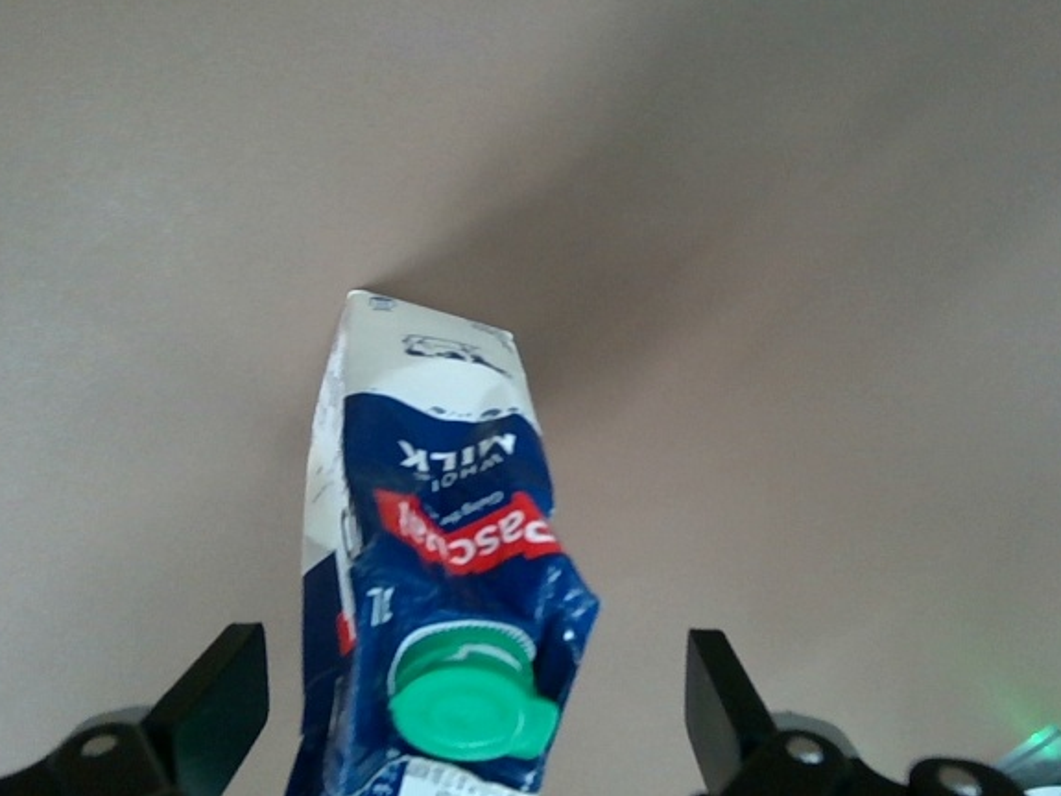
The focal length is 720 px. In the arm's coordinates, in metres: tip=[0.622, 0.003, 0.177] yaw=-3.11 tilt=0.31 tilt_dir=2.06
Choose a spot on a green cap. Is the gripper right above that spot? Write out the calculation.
Green cap: at (465, 702)
Going straight down, the gripper lands at: (483, 647)
Offset right in the picture ≈ -0.005 m
Offset up in the picture ≈ -0.002 m
Picture right, in the arm's axes = (cos(yaw), sin(yaw)) = (cos(-3.11), sin(-3.11)) = (-1.000, -0.032)
Picture up, in the arm's axes = (-sin(yaw), cos(yaw)) = (0.032, -1.000)
Move = offset right · picture right + offset up · picture up = -0.005 · (-1.000, -0.032) + (-0.002) · (0.032, -1.000) = (0.005, 0.002) m
New position = tip + move = (0.622, 0.003) + (0.005, 0.002) = (0.627, 0.005) m
Distance to move = √(0.005² + 0.002²) = 0.005 m
Lined up (within 0.02 m)? 0.005 < 0.02, so yes
